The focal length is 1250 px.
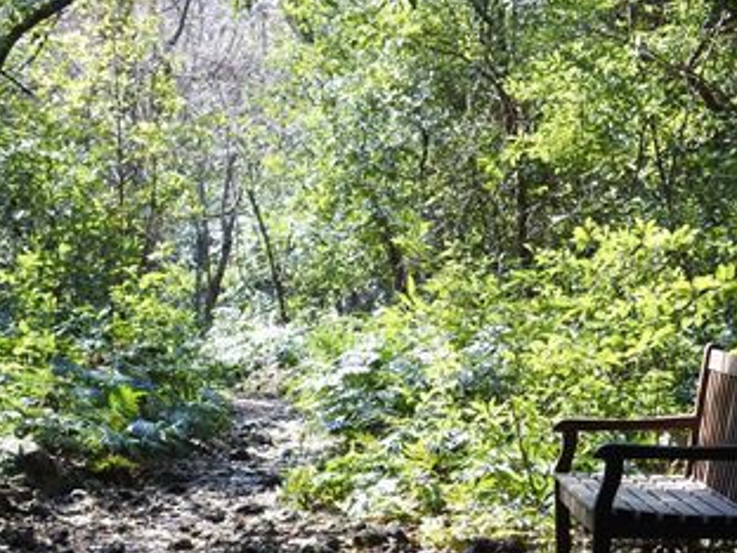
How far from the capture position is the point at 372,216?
1770 cm

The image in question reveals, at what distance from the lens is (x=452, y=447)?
8.36 metres

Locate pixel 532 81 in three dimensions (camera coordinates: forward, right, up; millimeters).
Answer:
(12712, 1652, 1957)

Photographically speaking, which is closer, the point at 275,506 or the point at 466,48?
the point at 275,506

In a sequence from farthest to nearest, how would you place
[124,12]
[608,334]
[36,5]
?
1. [124,12]
2. [36,5]
3. [608,334]

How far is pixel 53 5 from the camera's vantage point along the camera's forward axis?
1140 cm

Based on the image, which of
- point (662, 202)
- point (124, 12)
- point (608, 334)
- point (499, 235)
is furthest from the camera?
point (124, 12)

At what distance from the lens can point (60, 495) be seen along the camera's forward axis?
28.7ft

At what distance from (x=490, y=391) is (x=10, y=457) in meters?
3.47

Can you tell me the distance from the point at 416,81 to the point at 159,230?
811 centimetres

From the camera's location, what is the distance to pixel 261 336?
21.0 metres

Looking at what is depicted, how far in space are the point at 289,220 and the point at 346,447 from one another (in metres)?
11.0

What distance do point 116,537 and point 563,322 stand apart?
11.4 feet

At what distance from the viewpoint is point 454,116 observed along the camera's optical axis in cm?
1653

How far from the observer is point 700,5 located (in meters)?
8.94

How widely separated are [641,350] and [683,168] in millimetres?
2971

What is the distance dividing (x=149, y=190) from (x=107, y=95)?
69.4 inches

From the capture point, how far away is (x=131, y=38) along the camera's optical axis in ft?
63.2

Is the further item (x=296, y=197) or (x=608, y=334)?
(x=296, y=197)

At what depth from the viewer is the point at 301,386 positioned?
43.7 ft

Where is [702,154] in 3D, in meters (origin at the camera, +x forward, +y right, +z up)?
(9.93, 2.63, 0.96)

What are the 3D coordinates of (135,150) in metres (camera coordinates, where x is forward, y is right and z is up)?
(19.56, -3.62, 1.96)

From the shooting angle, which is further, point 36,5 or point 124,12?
point 124,12
